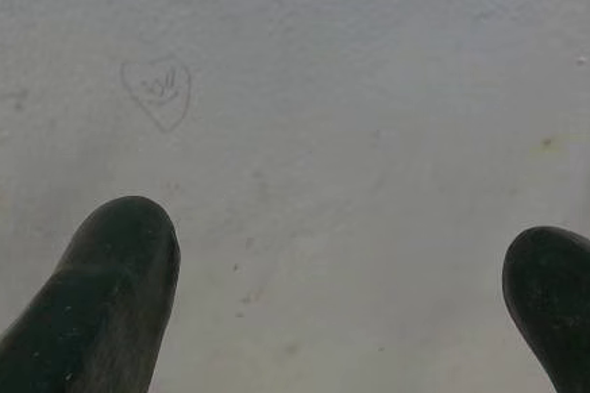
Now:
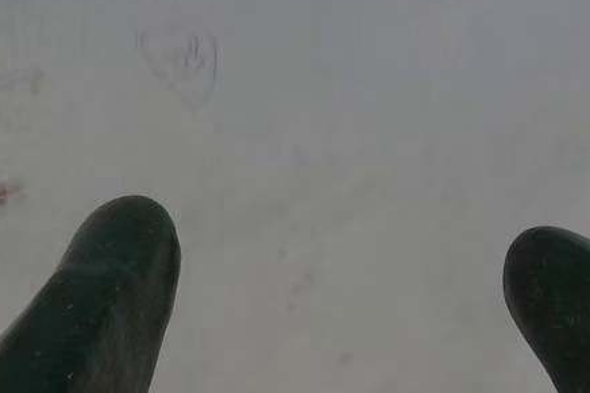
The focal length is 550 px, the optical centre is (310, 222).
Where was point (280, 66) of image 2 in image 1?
[248, 102]
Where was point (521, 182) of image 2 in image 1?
[455, 215]
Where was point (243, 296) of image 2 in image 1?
[195, 298]
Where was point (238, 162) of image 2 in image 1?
[202, 181]
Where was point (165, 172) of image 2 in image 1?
[133, 185]
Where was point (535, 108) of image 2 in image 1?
[471, 153]
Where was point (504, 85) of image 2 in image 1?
[446, 132]
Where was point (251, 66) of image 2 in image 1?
[222, 100]
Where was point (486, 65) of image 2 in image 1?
[432, 114]
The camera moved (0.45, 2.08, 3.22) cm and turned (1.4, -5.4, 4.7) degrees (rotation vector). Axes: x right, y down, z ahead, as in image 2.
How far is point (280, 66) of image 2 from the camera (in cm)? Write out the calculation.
In image 1: (248, 102)
Lens distortion: small
Corrected for the turn = (248, 102) rotated by (-1.4, 5.4, -4.7) degrees = (291, 120)
Shift in y = 120 − 66 = 54 px
Pixels from centre = 120 − 222 = -102 px
Depth = (focal length × move down − pixels from centre × move ahead) ÷ shift = (550 × 2.08 − (-102) × 3.22) ÷ 54 = (1144 − (-328.44)) ÷ 54 = 1472.44 ÷ 54 = 27.3 cm
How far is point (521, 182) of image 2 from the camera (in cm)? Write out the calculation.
In image 1: (455, 215)
Lens distortion: small
Corrected for the turn = (455, 215) rotated by (-1.4, 5.4, -4.7) degrees = (511, 214)
Shift in y = 214 − 182 = 32 px
Pixels from centre = 214 − 222 = -8 px
Depth = (focal length × move down − pixels from centre × move ahead) ÷ shift = (550 × 2.08 − (-8) × 3.22) ÷ 32 = (1144 − (-25.76)) ÷ 32 = 1169.76 ÷ 32 = 36.6 cm
